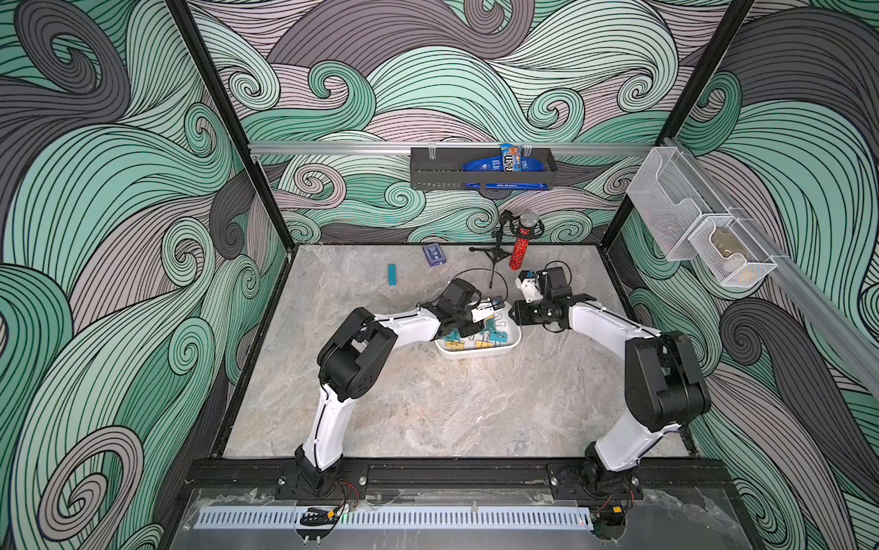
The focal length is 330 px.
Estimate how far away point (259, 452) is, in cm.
79.2
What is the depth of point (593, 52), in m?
0.815
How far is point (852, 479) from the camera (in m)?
0.538
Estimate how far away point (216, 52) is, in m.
0.795
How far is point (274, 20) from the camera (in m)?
0.763
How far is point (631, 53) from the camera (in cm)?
79.0
